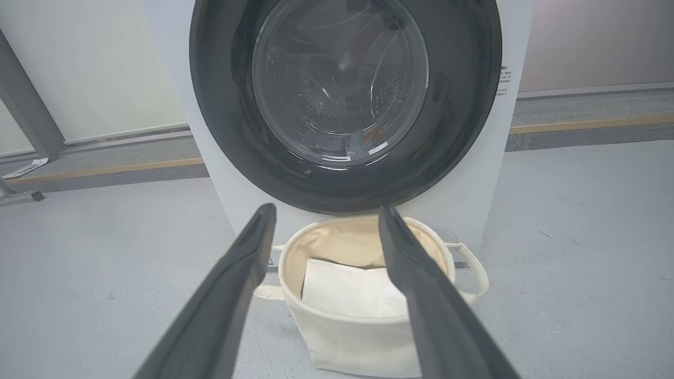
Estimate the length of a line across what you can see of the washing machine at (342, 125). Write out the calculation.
Physical span ≈ 59.6 cm
Edge pixels: (189, 125), (509, 125)
Span in the image = 509 - 189 = 320 px
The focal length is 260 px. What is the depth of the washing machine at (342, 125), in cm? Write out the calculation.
Distance from the camera = focal length × physical span / span in the image = 260 × 59.6 / 320 = 48.4 cm
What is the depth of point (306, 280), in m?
0.562
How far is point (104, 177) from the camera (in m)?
1.403
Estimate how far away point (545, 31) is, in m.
1.113
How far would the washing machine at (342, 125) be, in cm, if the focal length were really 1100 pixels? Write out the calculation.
Distance from the camera = focal length × physical span / span in the image = 1100 × 59.6 / 320 = 204.9 cm
